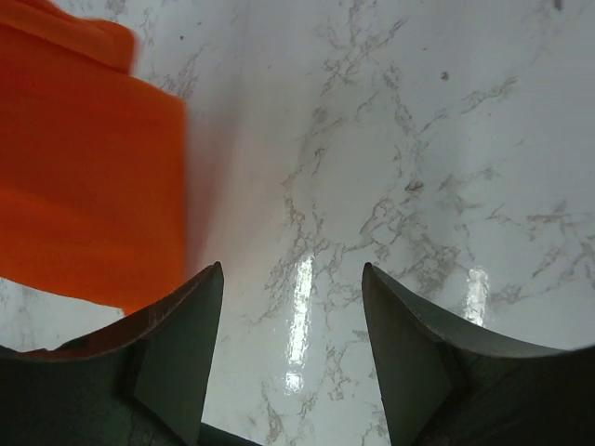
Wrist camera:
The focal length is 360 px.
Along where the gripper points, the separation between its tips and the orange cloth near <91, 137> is 5.4 inches.
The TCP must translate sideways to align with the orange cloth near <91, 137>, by 5.7 inches left.
